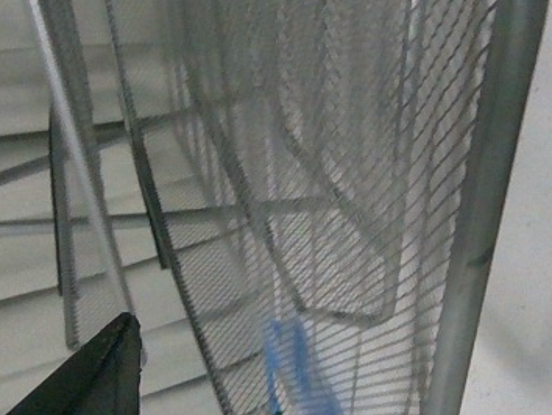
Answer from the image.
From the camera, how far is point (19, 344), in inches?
Looks like 25.5 inches.
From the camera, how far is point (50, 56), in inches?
Looks like 6.8 inches.
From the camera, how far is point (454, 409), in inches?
Looks like 4.8 inches.
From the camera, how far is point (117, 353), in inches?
Looks like 3.6 inches.
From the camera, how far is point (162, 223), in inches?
Looks like 14.2 inches.
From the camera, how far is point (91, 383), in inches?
Looks like 3.3 inches.
